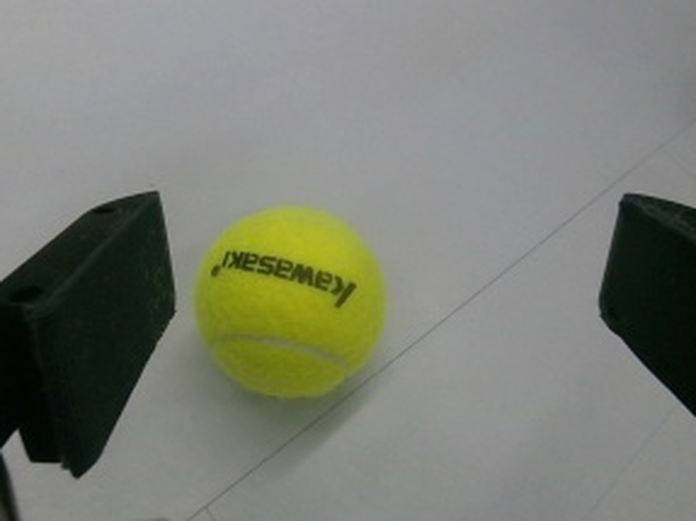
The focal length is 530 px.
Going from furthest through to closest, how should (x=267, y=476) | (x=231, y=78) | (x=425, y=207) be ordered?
(x=231, y=78)
(x=425, y=207)
(x=267, y=476)

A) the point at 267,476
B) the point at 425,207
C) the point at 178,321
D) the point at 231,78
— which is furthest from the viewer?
the point at 231,78

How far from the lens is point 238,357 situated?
16.3 cm

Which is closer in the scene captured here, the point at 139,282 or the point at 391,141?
the point at 139,282

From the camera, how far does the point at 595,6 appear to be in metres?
0.368

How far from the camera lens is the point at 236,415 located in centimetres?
19.6

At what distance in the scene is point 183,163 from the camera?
24.7 centimetres

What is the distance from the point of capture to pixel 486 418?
21.1cm

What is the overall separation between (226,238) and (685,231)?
13.0cm

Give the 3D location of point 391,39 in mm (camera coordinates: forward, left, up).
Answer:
(314, -26, 131)

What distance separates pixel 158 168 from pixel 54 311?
0.191m

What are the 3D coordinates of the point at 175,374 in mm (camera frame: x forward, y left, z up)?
(199, 65, -43)

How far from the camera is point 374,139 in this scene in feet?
0.897

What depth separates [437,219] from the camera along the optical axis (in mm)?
255

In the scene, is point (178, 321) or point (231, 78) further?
point (231, 78)

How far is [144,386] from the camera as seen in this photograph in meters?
0.195

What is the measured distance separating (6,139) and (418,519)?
9.44 inches

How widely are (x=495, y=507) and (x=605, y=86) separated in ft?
0.862

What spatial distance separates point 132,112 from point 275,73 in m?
0.077

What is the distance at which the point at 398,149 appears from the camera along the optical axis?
0.893 ft

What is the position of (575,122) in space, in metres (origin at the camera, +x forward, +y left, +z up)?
(0.305, -0.133, 0.081)

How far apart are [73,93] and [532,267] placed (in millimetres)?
238

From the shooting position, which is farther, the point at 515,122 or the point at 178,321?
the point at 515,122
